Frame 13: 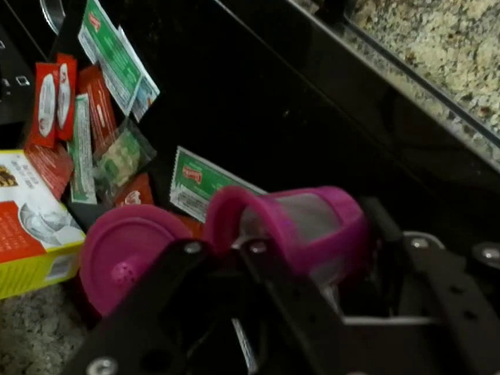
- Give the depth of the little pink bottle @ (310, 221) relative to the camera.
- Somewhere near 5.5 in.
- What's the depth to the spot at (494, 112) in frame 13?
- I'd estimate 17.8 in.
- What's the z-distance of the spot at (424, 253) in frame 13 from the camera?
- About 4.8 in.
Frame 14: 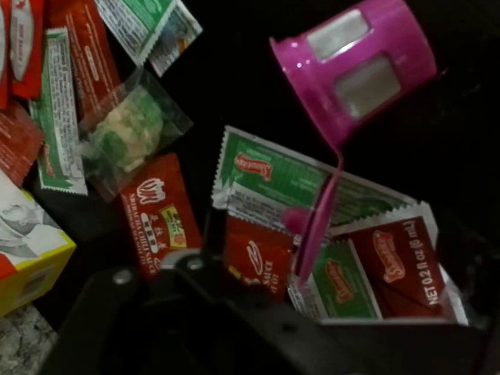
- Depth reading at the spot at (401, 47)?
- Around 5.4 in.
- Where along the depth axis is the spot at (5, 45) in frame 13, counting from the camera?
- It's about 22.3 in away.
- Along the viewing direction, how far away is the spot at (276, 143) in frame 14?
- Roughly 7.9 in.
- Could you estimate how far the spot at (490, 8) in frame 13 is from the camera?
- It's roughly 17.5 in from the lens.
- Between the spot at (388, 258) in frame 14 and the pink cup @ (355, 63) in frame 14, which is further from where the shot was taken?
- The spot at (388, 258) in frame 14 is farther.
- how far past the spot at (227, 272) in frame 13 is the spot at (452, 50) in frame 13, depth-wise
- The spot at (452, 50) in frame 13 sits 14.0 in further back.
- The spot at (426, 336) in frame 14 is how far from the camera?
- That's 3.6 in.
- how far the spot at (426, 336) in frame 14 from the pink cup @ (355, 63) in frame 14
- That's roughly 3.5 in.
